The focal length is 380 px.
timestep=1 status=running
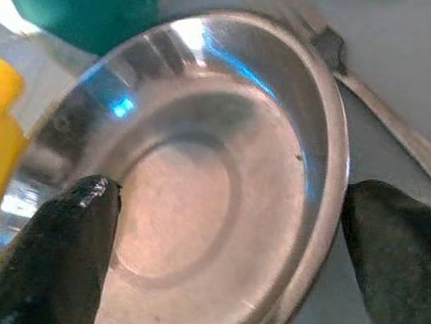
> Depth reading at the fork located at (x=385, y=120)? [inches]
5.3
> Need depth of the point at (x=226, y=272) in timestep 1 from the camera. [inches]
5.4
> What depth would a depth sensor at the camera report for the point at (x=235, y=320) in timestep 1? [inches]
5.1
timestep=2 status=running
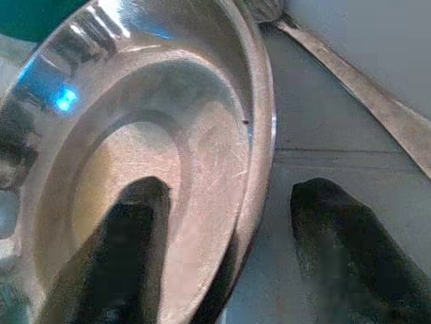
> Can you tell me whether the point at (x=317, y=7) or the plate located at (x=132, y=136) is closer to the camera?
point at (x=317, y=7)
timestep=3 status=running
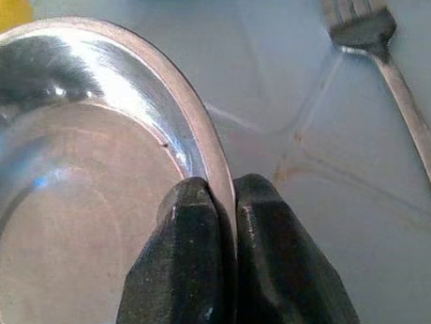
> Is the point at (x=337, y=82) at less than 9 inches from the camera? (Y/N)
Y
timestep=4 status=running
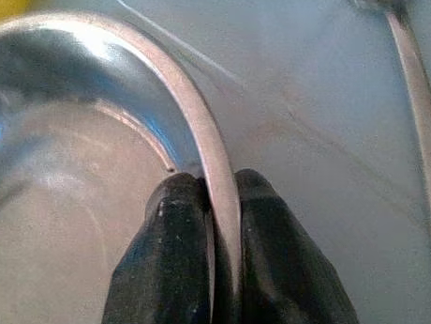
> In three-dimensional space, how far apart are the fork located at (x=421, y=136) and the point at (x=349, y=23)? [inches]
1.9
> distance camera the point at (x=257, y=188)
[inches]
3.0
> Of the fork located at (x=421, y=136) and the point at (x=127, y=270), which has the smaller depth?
point at (x=127, y=270)
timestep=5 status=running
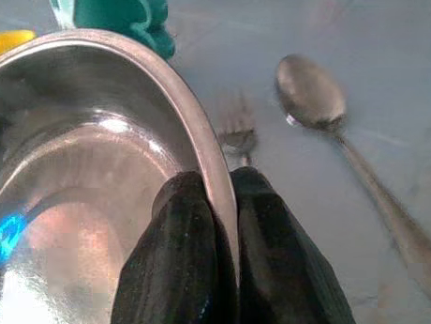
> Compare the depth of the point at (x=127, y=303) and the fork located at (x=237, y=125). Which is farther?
fork located at (x=237, y=125)
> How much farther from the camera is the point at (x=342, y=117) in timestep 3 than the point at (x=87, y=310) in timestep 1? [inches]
2.6
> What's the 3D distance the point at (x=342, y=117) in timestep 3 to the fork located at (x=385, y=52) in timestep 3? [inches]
1.2
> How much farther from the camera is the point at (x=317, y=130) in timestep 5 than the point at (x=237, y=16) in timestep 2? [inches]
5.0
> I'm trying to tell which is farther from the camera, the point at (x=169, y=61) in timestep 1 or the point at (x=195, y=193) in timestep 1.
point at (x=169, y=61) in timestep 1
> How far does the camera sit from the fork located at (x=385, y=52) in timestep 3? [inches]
5.8
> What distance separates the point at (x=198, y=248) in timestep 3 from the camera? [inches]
2.6
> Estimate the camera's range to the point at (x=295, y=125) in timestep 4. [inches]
5.1
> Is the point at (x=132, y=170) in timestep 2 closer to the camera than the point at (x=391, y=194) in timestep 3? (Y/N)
N
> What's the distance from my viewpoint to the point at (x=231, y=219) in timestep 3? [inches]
3.1
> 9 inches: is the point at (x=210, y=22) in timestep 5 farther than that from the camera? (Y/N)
Y
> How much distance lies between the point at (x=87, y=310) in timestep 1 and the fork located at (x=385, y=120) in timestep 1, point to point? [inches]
4.4
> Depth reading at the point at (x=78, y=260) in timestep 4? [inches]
4.7
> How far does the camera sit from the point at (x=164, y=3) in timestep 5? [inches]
10.2
